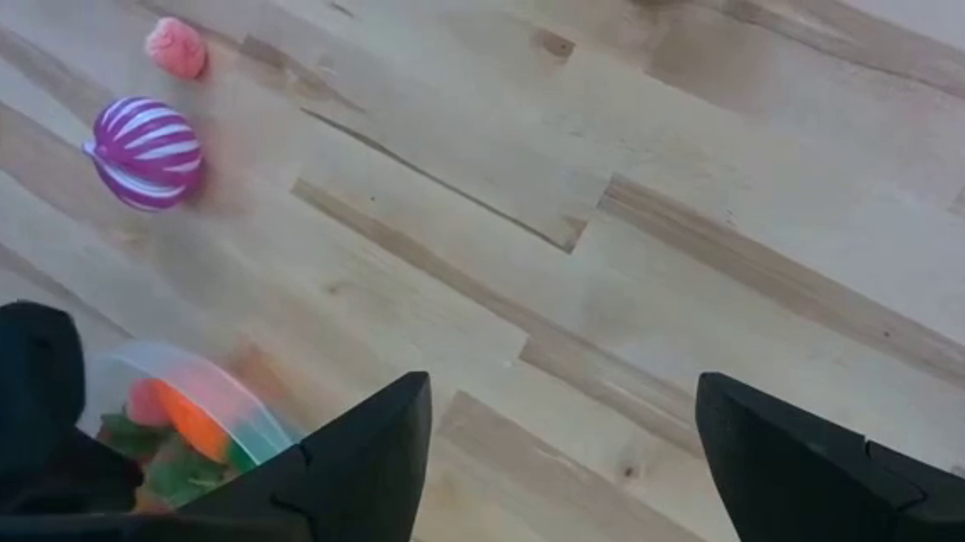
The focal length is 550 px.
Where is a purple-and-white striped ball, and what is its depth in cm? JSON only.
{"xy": [145, 152], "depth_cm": 27.9}
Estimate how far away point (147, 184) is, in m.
0.284
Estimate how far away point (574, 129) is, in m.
0.258
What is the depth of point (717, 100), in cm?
24.1
